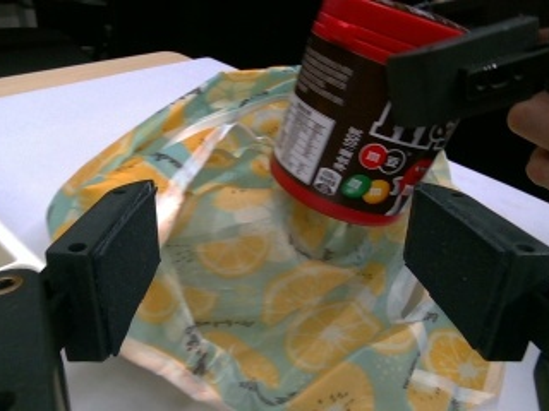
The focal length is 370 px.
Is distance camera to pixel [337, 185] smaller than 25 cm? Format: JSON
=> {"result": true}
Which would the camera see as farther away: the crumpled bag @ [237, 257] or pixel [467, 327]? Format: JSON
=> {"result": "crumpled bag @ [237, 257]"}
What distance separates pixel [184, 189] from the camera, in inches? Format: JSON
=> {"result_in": 6.2}
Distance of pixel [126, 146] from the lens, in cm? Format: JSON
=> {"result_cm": 18.5}
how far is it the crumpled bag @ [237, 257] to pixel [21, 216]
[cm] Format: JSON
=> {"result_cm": 16.6}
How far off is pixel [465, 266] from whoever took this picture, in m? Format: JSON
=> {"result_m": 0.083}
